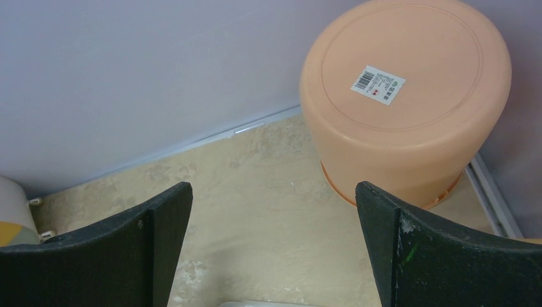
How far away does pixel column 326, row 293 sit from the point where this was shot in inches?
17.7 inches

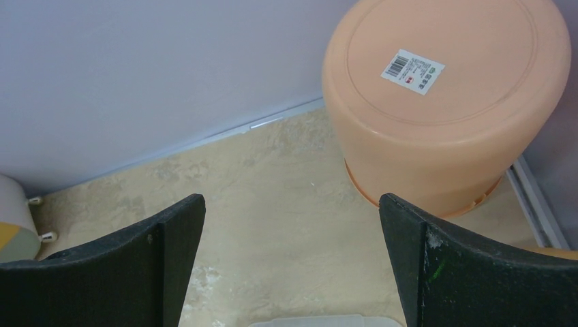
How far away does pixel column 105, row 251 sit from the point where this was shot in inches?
2.9 inches

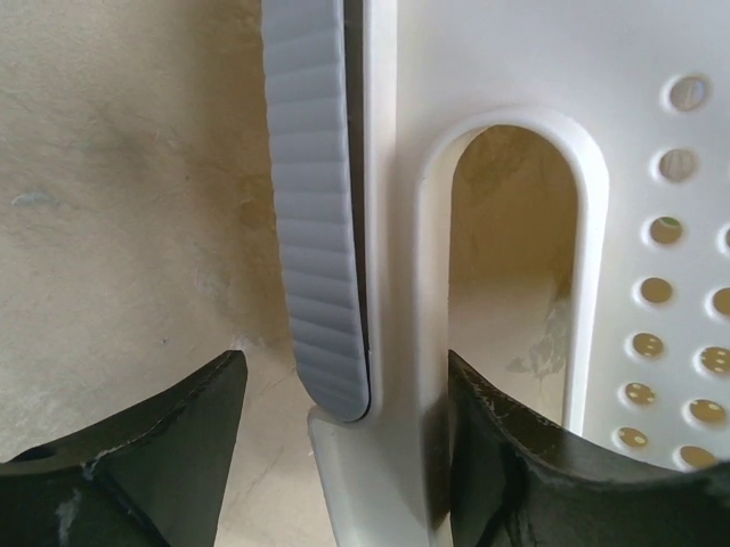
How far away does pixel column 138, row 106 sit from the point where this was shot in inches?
7.1 inches

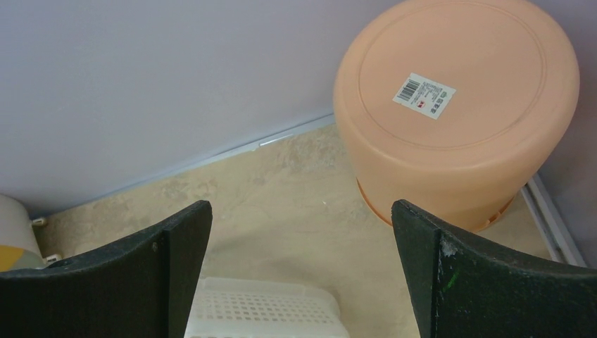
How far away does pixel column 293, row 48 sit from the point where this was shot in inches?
17.0 inches

